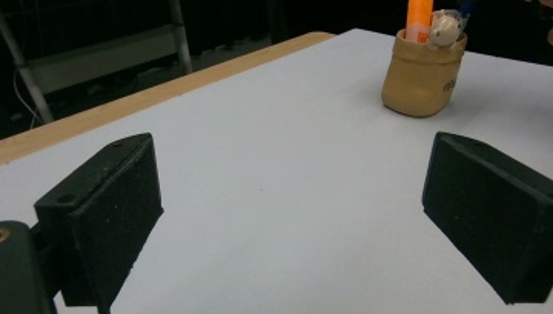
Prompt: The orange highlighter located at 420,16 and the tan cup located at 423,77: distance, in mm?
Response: I'd say 76mm.

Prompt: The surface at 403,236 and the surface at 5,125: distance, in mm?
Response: I'd say 1854mm.

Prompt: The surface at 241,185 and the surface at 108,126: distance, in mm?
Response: I'd say 192mm.

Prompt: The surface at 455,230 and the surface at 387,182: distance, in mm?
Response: I'd say 198mm.

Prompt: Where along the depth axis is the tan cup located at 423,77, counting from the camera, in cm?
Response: That's 35cm.

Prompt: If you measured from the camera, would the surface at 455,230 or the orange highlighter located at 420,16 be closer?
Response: The surface at 455,230, I think.

